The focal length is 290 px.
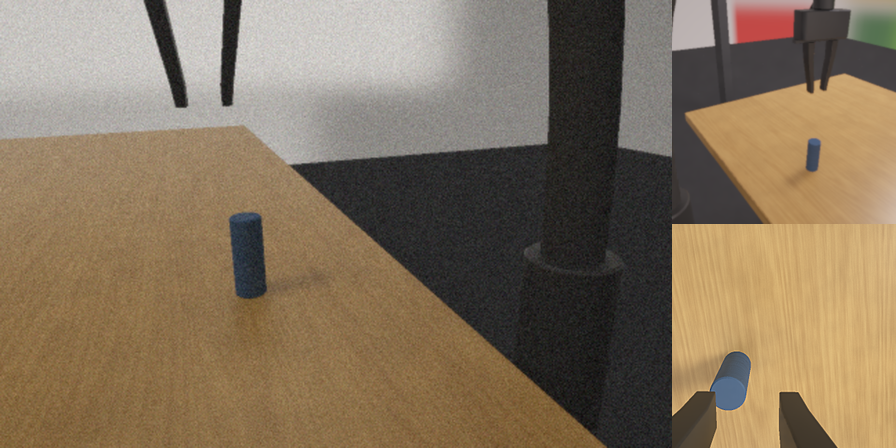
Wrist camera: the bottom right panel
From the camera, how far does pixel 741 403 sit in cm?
22.5

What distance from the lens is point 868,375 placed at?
0.308 meters

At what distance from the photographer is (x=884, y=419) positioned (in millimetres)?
320

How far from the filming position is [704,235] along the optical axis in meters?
0.267

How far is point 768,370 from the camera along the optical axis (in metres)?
0.300

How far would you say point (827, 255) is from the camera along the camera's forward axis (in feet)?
0.913

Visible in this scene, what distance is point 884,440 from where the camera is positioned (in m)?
0.326

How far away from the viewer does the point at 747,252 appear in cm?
27.3
